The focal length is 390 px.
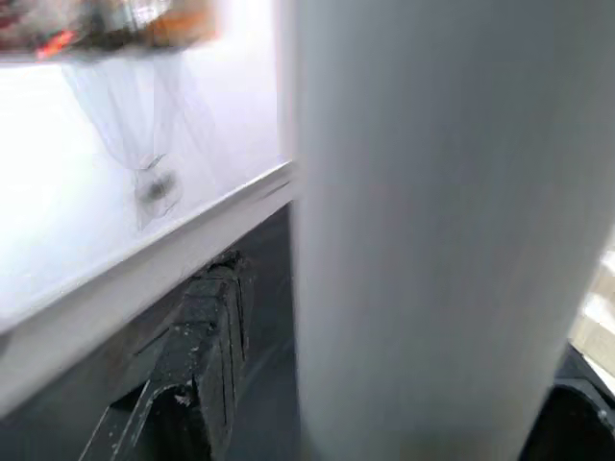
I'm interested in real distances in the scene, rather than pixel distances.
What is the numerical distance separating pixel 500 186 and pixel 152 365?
58mm

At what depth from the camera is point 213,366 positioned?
2.63 inches

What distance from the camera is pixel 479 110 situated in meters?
0.042

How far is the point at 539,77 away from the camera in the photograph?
0.136ft

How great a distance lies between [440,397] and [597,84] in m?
0.045

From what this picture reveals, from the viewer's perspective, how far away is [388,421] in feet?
0.199

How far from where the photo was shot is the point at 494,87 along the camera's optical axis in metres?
0.042

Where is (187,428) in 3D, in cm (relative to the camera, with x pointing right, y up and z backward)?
(-2.0, -3.3, -6.3)

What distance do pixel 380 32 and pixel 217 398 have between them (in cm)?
6.3

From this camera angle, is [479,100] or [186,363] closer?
[479,100]

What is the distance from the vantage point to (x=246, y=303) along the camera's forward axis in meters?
0.094

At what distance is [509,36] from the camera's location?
0.040 m

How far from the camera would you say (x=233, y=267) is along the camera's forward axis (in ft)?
0.295

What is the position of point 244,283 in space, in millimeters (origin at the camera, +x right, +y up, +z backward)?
(-15, -14, -93)

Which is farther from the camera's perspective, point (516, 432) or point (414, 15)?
point (516, 432)

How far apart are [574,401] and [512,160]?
1.65 inches
